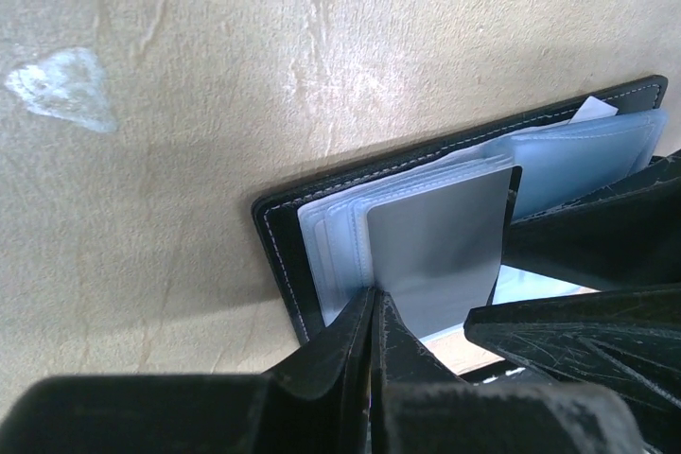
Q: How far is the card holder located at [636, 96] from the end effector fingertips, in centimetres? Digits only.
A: 12.2
